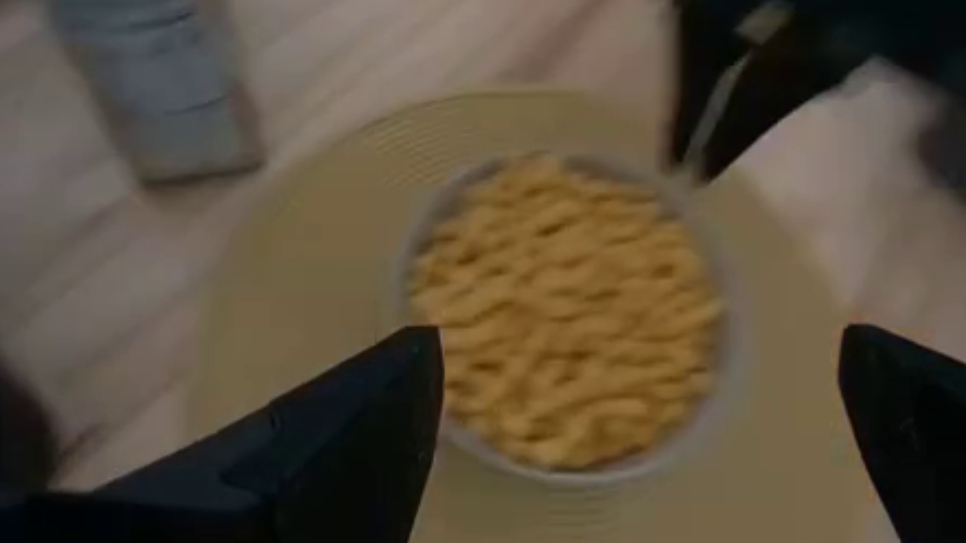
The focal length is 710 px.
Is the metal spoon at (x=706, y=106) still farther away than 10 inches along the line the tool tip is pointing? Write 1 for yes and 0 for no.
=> 0
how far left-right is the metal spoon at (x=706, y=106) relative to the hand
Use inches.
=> 1.4 inches to the right
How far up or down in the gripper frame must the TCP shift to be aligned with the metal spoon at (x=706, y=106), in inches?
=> 0.4 inches up
